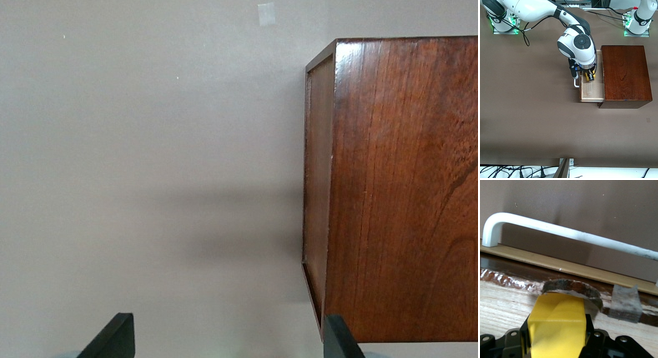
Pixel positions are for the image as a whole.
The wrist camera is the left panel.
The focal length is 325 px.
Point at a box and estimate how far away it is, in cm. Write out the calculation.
Location: (413, 189)
Opposite edges: (407, 38), (407, 341)
Size in the image = 341 - 38 = 303 px
Real size ~ 34.2 cm
Distance from the camera = focal length * real size / size in the image = 325 * 34.2 / 303 = 36.7 cm
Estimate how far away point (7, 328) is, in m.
0.65
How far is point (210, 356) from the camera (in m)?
0.66
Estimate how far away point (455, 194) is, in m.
0.34
